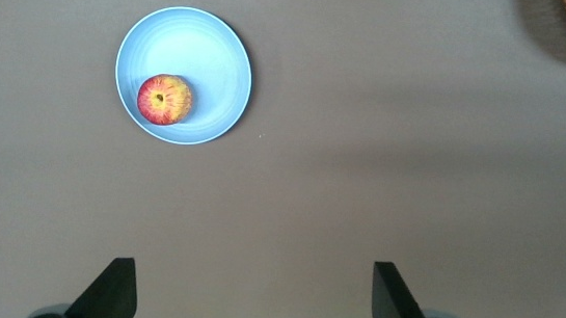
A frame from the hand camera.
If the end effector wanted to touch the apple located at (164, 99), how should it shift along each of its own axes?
Left 150 mm; up 74 mm; forward 397 mm.
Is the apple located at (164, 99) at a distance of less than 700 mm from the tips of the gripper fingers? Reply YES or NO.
YES.
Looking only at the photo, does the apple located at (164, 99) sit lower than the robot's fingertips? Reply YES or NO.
NO.
